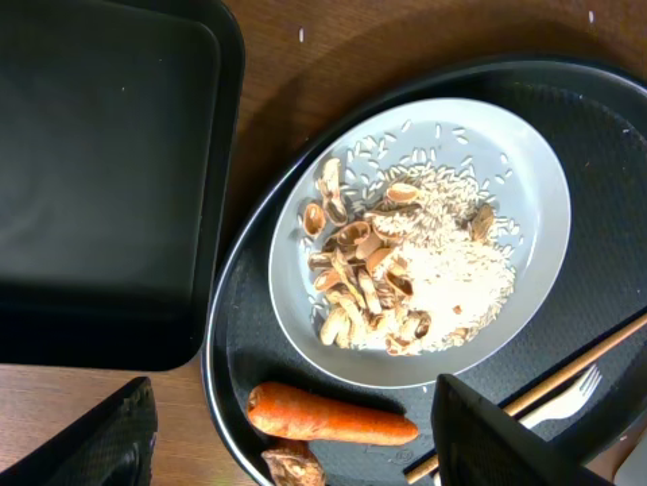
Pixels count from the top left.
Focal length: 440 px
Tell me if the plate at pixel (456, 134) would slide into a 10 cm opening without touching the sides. no
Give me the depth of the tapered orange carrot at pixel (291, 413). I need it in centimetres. 28.3
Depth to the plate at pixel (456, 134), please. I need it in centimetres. 24.4
